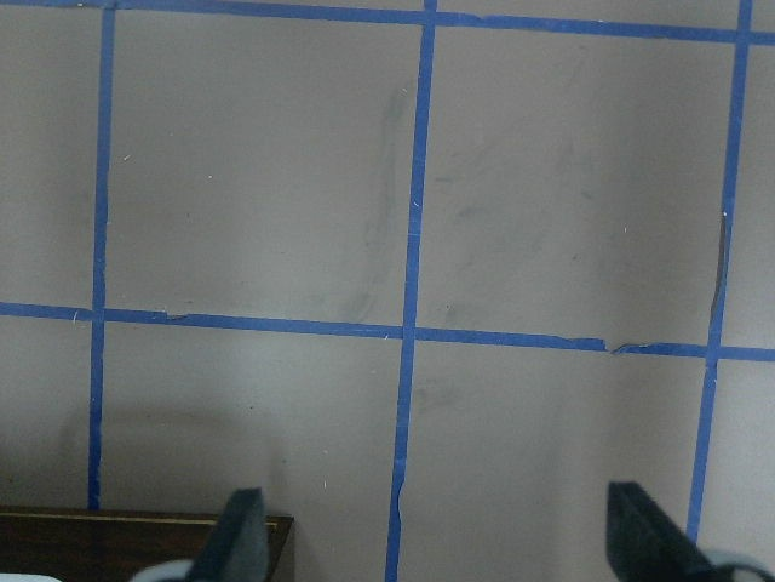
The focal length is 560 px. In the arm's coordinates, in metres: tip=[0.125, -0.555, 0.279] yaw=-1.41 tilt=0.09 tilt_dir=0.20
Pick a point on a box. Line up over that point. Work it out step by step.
Box: at (145, 535)
Going straight down, the gripper lands at: (410, 361)
Offset right in the picture ≈ -0.201 m
Offset up in the picture ≈ -0.122 m
Picture right, in the arm's axes = (cos(yaw), sin(yaw)) = (cos(-1.41), sin(-1.41)) = (0.160, -0.987)
Picture up, in the arm's axes = (-sin(yaw), cos(yaw)) = (0.987, 0.160)
Move = offset right · picture right + offset up · picture up = -0.201 · (0.160, -0.987) + (-0.122) · (0.987, 0.160) = (-0.153, 0.179) m
Goal = tip + move = (0.125, -0.555) + (-0.153, 0.179) = (-0.028, -0.376) m
Length of the move = √((-0.153)² + 0.179²) = 0.235 m
Lined up before moving (within 0.02 m)? 0.235 ≥ 0.02, so no
